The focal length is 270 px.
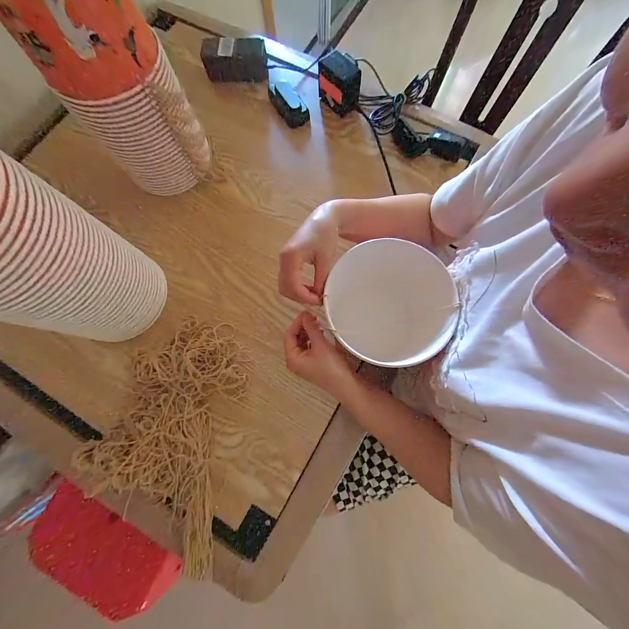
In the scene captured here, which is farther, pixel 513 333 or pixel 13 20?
pixel 13 20

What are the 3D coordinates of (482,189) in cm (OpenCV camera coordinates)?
(19.9, -14.7, 31.7)

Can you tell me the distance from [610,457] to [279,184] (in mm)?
576

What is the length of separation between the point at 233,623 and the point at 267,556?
16.9 cm

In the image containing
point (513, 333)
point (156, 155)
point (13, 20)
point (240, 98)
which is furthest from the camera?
point (240, 98)

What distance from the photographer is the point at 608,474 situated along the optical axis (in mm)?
156

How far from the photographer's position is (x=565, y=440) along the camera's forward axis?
0.183 meters

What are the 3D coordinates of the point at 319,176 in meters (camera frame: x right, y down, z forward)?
(0.011, -0.288, 0.561)

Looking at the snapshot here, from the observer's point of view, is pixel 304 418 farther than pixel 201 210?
No

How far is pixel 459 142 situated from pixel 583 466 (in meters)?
0.560

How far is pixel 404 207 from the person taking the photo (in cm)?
41.5

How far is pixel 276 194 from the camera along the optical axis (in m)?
0.536

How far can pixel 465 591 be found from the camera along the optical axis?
0.473 meters

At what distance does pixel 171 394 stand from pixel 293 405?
190 millimetres

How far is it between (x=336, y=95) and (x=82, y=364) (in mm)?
684

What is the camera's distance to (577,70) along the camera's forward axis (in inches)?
31.09

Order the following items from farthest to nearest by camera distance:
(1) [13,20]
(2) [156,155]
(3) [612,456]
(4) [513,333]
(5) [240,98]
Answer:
(5) [240,98] → (2) [156,155] → (1) [13,20] → (4) [513,333] → (3) [612,456]

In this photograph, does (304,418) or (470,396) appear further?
(304,418)

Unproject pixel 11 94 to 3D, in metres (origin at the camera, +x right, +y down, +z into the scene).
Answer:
(-0.933, -0.678, 0.827)

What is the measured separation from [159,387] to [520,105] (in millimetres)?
1298

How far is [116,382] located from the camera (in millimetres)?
440

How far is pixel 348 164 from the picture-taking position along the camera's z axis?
1.829 ft

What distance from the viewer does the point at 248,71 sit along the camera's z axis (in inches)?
22.63
